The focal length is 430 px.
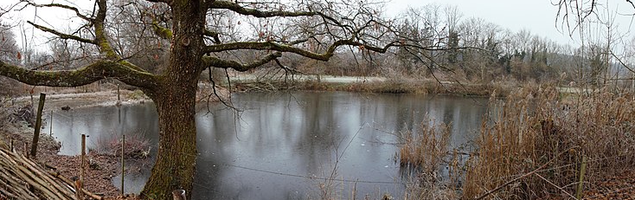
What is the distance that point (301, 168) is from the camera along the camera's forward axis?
8142 millimetres

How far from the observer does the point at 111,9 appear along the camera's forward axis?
768 cm

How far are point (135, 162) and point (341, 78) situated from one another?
52.6 ft

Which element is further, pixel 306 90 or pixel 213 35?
pixel 306 90

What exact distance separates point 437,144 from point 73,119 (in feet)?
36.5

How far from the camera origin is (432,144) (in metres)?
7.71

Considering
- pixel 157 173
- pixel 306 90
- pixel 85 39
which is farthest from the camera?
pixel 306 90

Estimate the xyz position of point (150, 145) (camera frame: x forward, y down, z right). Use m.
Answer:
(9.50, 1.02, -3.71)

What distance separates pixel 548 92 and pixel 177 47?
4.89 meters

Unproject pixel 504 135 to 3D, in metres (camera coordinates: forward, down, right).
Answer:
(5.15, 0.43, 2.27)

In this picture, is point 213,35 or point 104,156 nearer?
point 213,35

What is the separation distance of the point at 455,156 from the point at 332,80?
18.0 metres

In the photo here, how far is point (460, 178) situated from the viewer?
6635mm

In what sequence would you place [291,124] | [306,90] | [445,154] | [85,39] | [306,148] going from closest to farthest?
[85,39] → [445,154] → [306,148] → [291,124] → [306,90]

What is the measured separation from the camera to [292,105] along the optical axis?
56.4 ft

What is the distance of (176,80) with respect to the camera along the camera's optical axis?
12.6 ft

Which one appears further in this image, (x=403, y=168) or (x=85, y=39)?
(x=403, y=168)

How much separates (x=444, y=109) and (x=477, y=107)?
154cm

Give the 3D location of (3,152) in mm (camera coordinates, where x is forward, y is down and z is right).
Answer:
(2094, 257, -1528)

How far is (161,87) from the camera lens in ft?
12.8

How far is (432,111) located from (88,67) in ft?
43.4

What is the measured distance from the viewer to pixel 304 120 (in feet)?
44.2

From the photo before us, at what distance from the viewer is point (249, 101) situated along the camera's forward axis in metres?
17.8
